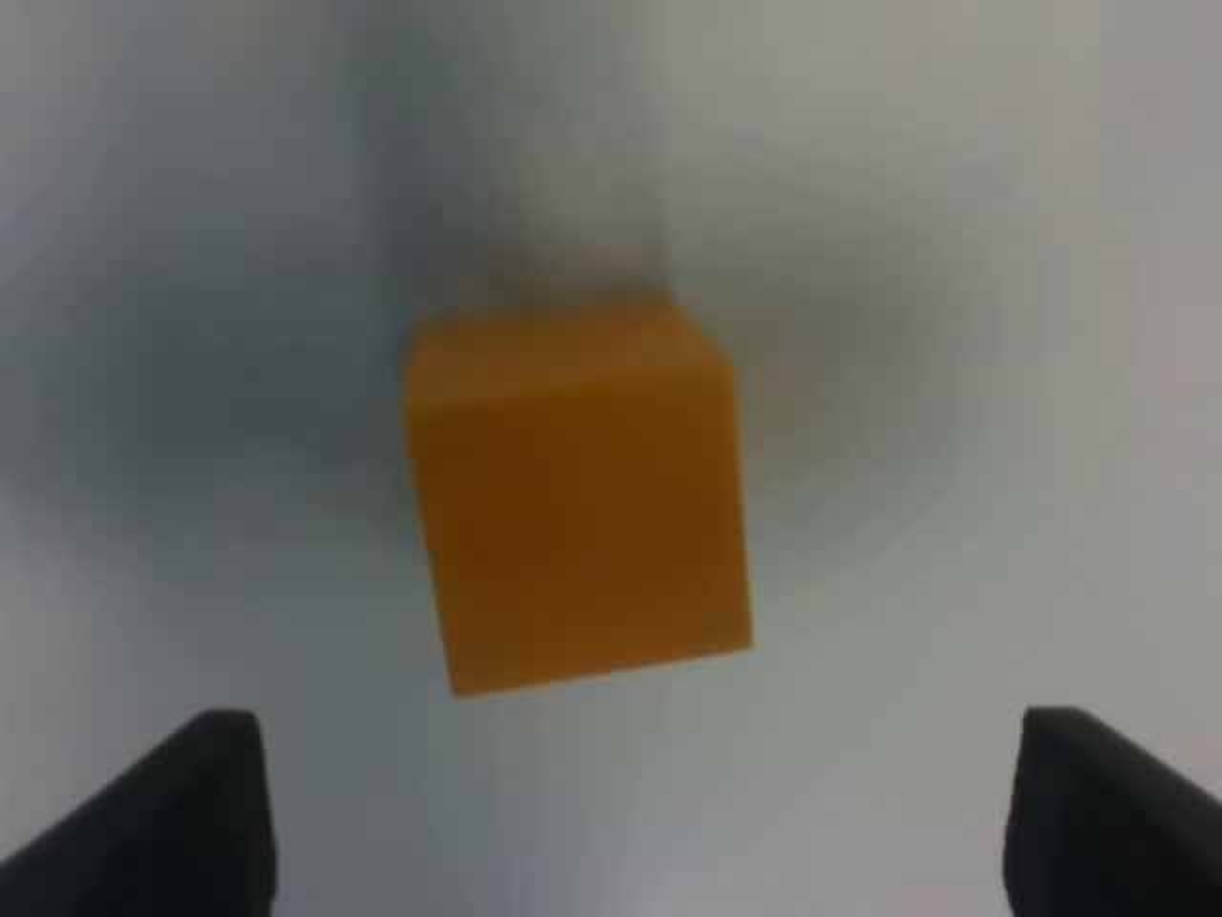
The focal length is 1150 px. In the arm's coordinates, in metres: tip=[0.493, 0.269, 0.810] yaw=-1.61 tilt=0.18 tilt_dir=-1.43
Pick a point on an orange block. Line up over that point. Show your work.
Orange block: at (575, 444)
Spot straight below the gripper: (616, 647)
Gap right in the picture: about -0.005 m
Gap up in the picture: about 0.026 m
Picture right, in the arm's axes = (cos(yaw), sin(yaw)) = (cos(-1.61), sin(-1.61)) = (-0.039, -0.999)
Picture up, in the arm's axes = (-sin(yaw), cos(yaw)) = (0.999, -0.039)
Move = gap right * picture right + gap up * picture up = -0.005 * (-0.039, -0.999) + 0.026 * (0.999, -0.039) = (0.026, 0.004) m
Target = tip + move = (0.493, 0.269) + (0.026, 0.004) = (0.519, 0.273) m
Distance to move = sqrt(0.026^2 + 0.004^2) = 0.026 m
Lined up before the move (within 0.02 m)? 0.026 >= 0.02, so no
